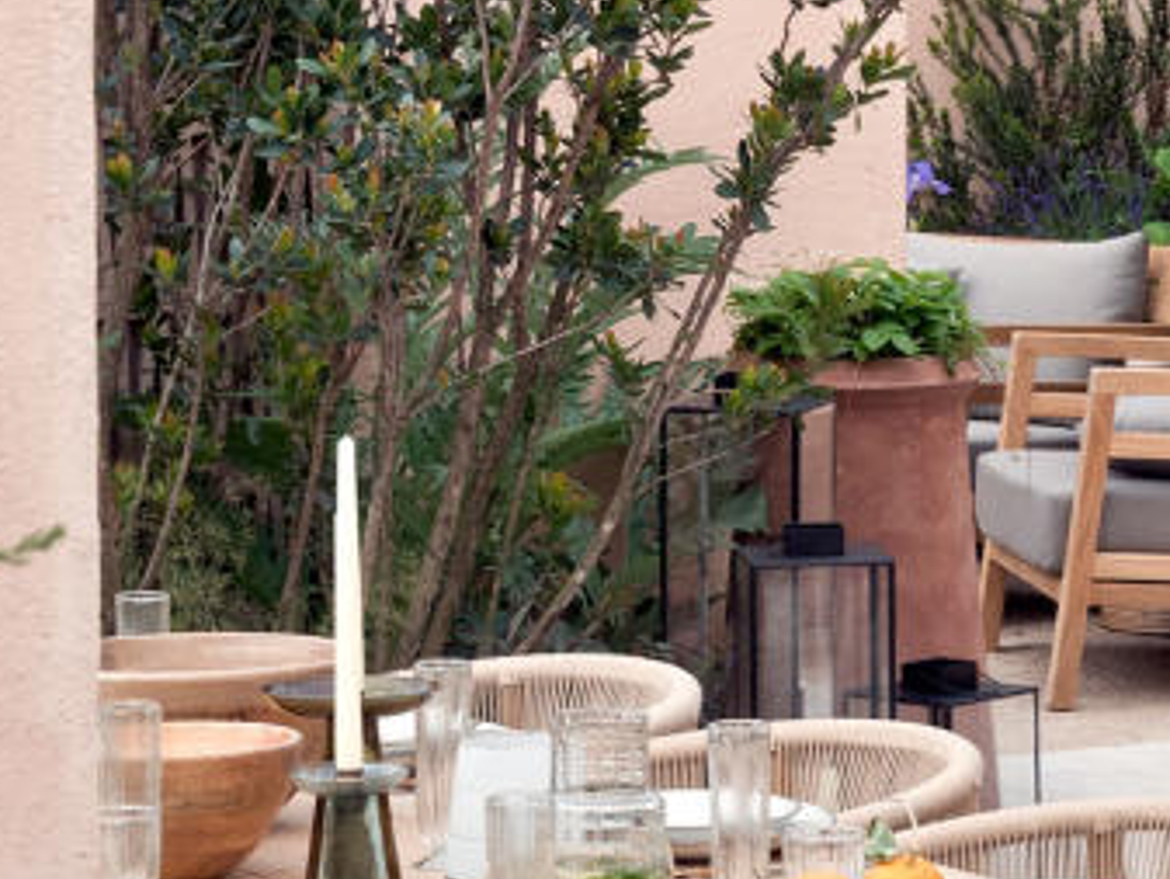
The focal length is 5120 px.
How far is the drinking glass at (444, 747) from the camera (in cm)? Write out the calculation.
Endpoints: (447, 659), (436, 865)
Actual size ≈ 19.3 cm
Size in pixels = √((447 - 436)² + (865 - 659)²) = 206 px
Depth = focal length × actual size / size in pixels = 5120 × 19.3 / 206 = 479.7 cm
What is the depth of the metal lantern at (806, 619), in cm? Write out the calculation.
Endpoints: (804, 520), (804, 718)
Actual size ≈ 32.8 cm
Size in pixels = 718 - 520 = 198 px
Depth = focal length × actual size / size in pixels = 5120 × 32.8 / 198 = 848.2 cm
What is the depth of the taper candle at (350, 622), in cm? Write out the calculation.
Endpoints: (348, 436), (348, 768)
Actual size ≈ 28.1 cm
Size in pixels = 768 - 436 = 332 px
Depth = focal length × actual size / size in pixels = 5120 × 28.1 / 332 = 433.3 cm
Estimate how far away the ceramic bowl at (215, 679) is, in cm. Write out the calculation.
Endpoints: (100, 673), (331, 673)
Actual size ≈ 24.9 cm
Size in pixels = 331 - 100 = 231 px
Depth = focal length × actual size / size in pixels = 5120 × 24.9 / 231 = 551.9 cm
